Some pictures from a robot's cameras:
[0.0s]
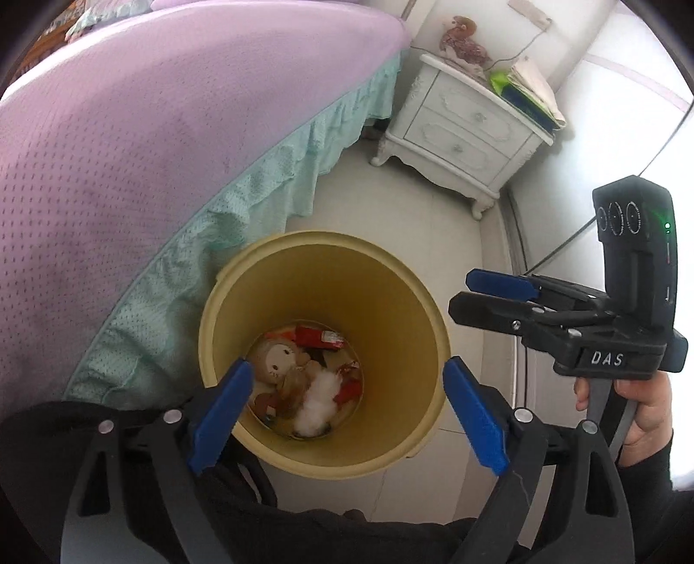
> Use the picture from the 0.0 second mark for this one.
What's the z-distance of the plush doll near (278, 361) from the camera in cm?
44.6 cm
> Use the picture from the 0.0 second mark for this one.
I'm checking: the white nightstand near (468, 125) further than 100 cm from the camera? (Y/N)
N
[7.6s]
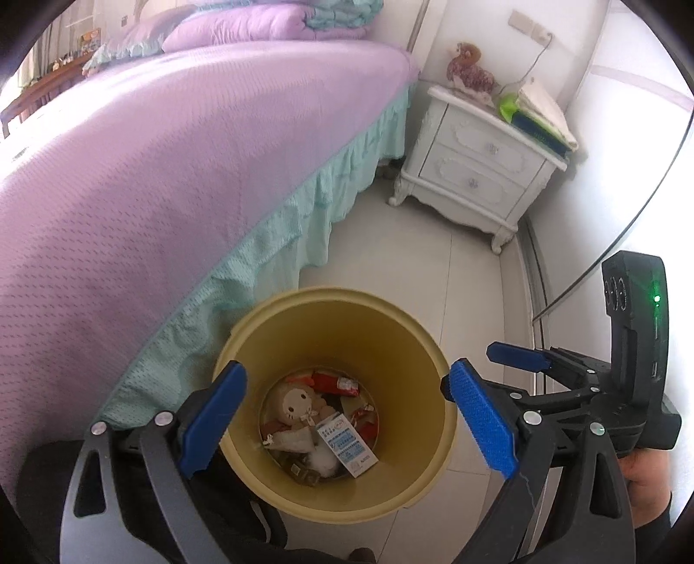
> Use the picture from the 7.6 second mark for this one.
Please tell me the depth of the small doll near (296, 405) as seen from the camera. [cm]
44.6 cm
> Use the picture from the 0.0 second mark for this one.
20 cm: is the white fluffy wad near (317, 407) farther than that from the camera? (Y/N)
Y
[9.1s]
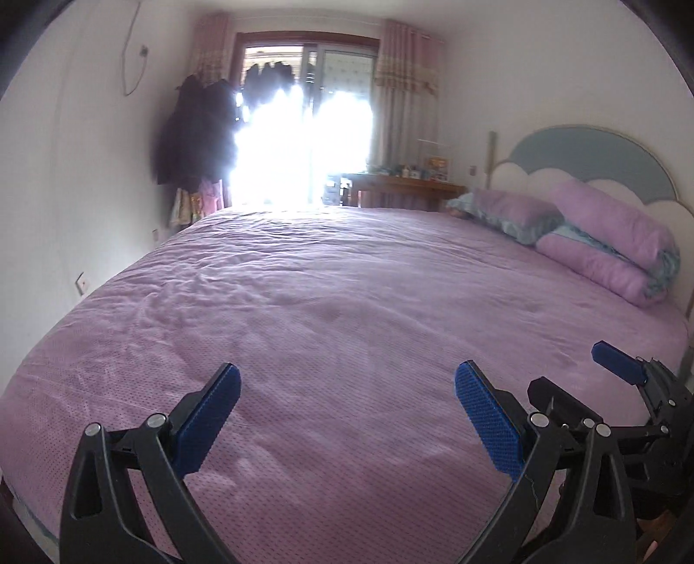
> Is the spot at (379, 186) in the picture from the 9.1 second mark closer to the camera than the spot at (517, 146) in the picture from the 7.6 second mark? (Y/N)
N
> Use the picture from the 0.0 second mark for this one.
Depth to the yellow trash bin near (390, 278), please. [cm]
34.1 cm
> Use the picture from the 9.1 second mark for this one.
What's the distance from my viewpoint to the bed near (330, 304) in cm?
40.6 cm
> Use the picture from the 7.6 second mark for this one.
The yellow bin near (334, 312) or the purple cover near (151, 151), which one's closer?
The purple cover
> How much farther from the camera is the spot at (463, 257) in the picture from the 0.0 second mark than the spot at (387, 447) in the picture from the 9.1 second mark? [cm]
61.7 cm
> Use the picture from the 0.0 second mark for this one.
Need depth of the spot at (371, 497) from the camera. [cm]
44.1 cm
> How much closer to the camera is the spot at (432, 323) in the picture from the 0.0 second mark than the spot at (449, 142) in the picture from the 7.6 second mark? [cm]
38.1 cm
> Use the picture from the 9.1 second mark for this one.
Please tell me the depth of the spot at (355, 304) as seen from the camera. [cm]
41.2 cm
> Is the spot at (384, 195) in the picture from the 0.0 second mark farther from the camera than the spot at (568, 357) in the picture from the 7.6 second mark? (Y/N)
Y
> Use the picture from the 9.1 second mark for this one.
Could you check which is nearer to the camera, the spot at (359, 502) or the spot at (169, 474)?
The spot at (169, 474)
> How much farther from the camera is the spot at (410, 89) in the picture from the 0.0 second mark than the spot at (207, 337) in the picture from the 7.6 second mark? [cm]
42.7 cm
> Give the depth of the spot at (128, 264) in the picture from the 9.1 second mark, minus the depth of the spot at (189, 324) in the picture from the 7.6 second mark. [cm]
116.0 cm
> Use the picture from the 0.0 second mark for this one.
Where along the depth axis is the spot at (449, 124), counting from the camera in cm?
68.9 cm
